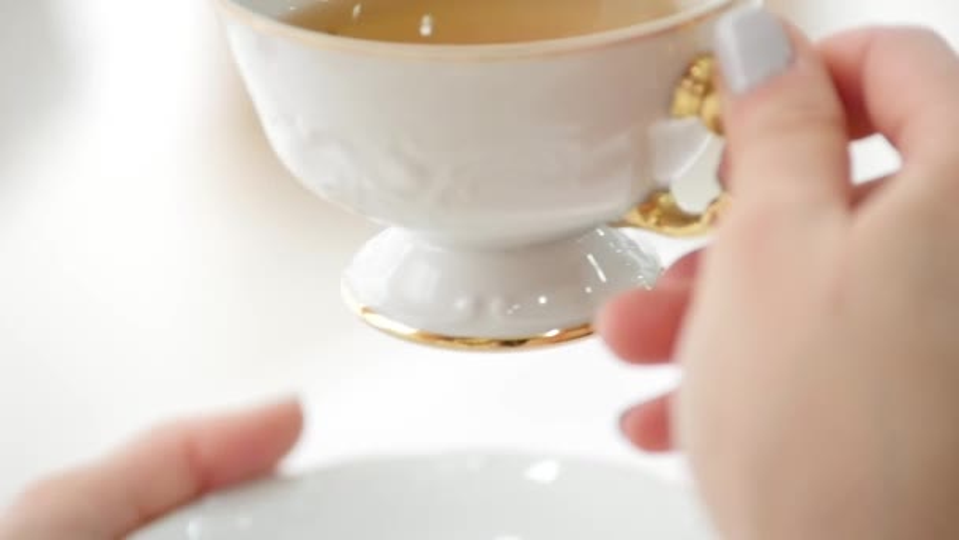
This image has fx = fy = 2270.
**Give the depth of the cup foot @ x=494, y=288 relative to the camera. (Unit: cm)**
Roughly 35.9 centimetres from the viewpoint.

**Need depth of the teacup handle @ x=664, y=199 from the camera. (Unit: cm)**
Maybe 34.6 centimetres.

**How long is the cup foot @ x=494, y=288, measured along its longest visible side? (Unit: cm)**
Approximately 5.0 centimetres.

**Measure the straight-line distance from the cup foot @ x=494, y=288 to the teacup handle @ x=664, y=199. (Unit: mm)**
It's about 32 millimetres.

